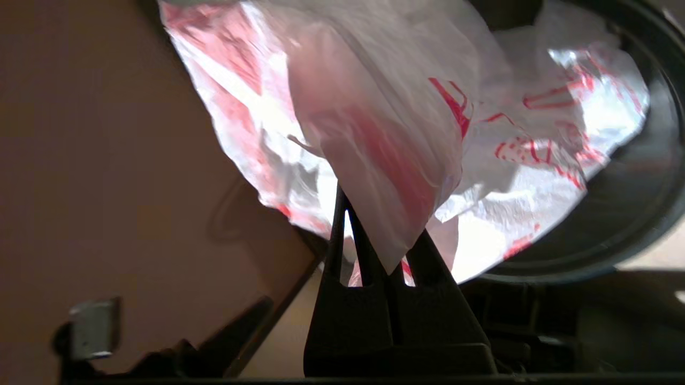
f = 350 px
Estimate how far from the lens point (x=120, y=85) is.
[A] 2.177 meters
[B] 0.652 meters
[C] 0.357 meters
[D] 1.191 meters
B
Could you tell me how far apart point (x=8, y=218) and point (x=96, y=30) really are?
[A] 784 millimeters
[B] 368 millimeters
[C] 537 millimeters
B
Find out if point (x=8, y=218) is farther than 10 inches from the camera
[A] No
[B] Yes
B
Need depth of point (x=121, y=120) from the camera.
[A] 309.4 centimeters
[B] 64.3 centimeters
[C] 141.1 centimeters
B
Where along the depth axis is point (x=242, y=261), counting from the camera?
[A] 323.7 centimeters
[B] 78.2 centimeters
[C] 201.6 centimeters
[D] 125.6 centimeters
B
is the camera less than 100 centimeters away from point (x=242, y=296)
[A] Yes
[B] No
A
